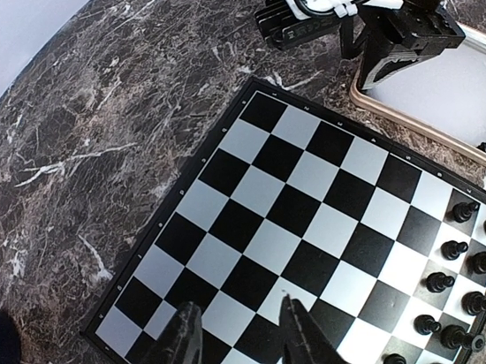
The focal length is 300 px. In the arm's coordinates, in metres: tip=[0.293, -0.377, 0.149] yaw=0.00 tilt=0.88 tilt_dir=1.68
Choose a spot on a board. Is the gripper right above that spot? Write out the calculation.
Board: pixel (297, 202)
Going straight down, the gripper lands at: (263, 300)
Error right in the picture ≈ 0.028 m
Error up in the picture ≈ 0.072 m
Picture right, in the arm's axes = (cos(yaw), sin(yaw)) = (cos(0.00), sin(0.00)) = (1.000, 0.000)
Picture up, in the arm's axes = (-sin(yaw), cos(yaw)) = (0.000, 1.000)
Move = error right × picture right + error up × picture up = 0.028 × (1.000, 0.000) + 0.072 × (0.000, 1.000) = (0.028, 0.072) m
Goal = tip + move = (0.293, -0.377) + (0.028, 0.072) = (0.321, -0.305) m
Distance to move = √(0.028² + 0.072²) = 0.077 m
Lined up (within 0.02 m)? 0.077 ≥ 0.02, so no
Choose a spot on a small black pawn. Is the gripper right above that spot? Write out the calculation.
Small black pawn: pixel (451, 248)
Going straight down, the gripper lands at: (263, 300)
Error right in the picture ≈ 0.145 m
Error up in the picture ≈ 0.020 m
Picture right, in the arm's axes = (cos(yaw), sin(yaw)) = (cos(0.00), sin(0.00)) = (1.000, 0.000)
Picture up, in the arm's axes = (-sin(yaw), cos(yaw)) = (0.000, 1.000)
Move = error right × picture right + error up × picture up = 0.145 × (1.000, 0.000) + 0.020 × (0.000, 1.000) = (0.145, 0.020) m
Goal = tip + move = (0.293, -0.377) + (0.145, 0.020) = (0.438, -0.357) m
Distance to move = √(0.145² + 0.020²) = 0.146 m
Lined up (within 0.02 m)? 0.146 ≥ 0.02, so no
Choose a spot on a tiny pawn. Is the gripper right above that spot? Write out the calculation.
Tiny pawn: pixel (427, 324)
Going straight down, the gripper lands at: (263, 300)
Error right in the picture ≈ 0.116 m
Error up in the picture ≈ -0.031 m
Picture right, in the arm's axes = (cos(yaw), sin(yaw)) = (cos(0.00), sin(0.00)) = (1.000, 0.000)
Picture up, in the arm's axes = (-sin(yaw), cos(yaw)) = (0.000, 1.000)
Move = error right × picture right + error up × picture up = 0.116 × (1.000, 0.000) + (-0.031) × (0.000, 1.000) = (0.116, -0.031) m
Goal = tip + move = (0.293, -0.377) + (0.116, -0.031) = (0.409, -0.408) m
Distance to move = √(0.116² + (-0.031)²) = 0.120 m
Lined up (within 0.02 m)? 0.120 ≥ 0.02, so no
